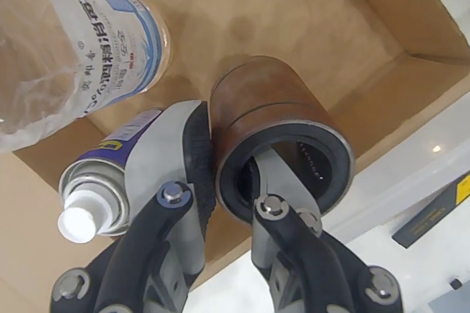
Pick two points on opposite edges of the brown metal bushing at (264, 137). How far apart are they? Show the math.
True size ≈ 4.9 cm
Opposite edges: (212, 144), (337, 129)
Size in pixels = sqrt((337 - 212)^2 + (144 - 129)^2) = 126 px
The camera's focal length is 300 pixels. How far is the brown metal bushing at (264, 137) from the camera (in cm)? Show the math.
Distance = focal length * true size / size in pixels = 300 * 4.9 / 126 = 11.7 cm
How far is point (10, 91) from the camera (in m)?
0.085
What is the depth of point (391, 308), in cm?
6.8
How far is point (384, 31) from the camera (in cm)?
19.3
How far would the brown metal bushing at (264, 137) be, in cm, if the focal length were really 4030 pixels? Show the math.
Distance = focal length * true size / size in pixels = 4030 * 4.9 / 126 = 156.7 cm
